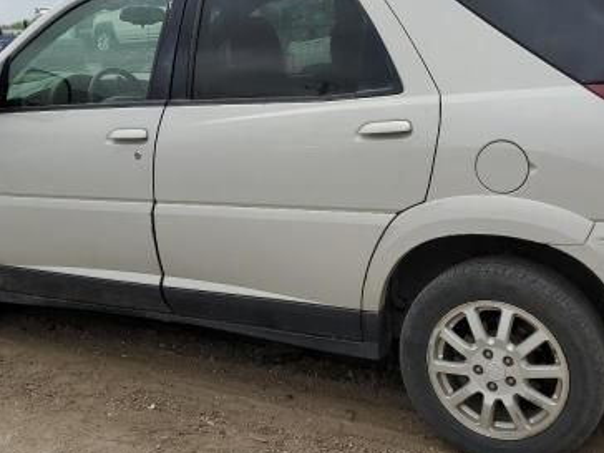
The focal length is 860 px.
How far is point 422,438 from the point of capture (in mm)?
3226

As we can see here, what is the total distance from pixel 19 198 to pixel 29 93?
474mm

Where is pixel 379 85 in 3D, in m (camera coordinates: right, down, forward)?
(0.27, -0.50, 2.98)

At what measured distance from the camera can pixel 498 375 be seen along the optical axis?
2.88 m

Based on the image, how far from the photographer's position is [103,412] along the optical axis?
3.54m

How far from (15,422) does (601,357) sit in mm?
2255

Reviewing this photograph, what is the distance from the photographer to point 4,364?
13.4 feet

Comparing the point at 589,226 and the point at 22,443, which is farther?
the point at 22,443

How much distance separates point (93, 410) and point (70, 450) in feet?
1.16

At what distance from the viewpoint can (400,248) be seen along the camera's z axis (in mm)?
2947

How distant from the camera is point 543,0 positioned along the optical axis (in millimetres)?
2747

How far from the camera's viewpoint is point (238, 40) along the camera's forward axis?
132 inches

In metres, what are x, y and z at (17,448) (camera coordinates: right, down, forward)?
(-1.05, 0.82, 3.24)

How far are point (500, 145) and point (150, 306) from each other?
1696 millimetres

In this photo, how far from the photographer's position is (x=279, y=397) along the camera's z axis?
3.62 m

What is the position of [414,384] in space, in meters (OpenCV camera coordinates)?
(0.40, 0.56, 3.07)

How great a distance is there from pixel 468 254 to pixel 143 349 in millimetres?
1902

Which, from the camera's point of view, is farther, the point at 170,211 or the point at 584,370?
the point at 170,211

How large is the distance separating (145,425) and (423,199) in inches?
57.0

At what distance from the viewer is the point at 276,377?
382 centimetres

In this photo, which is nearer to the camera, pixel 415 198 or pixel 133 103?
pixel 415 198
